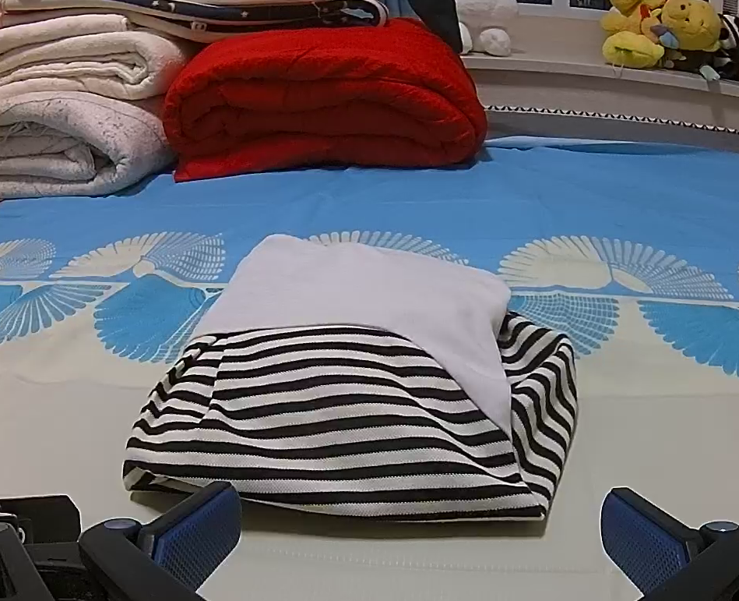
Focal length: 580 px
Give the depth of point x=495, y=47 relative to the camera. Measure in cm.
138.9cm

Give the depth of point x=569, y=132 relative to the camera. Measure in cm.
121.0cm

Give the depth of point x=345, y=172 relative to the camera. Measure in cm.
103.4cm

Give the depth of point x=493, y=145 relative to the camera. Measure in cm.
114.6cm

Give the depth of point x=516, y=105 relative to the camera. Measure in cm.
141.2cm

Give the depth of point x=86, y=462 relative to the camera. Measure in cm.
41.9cm

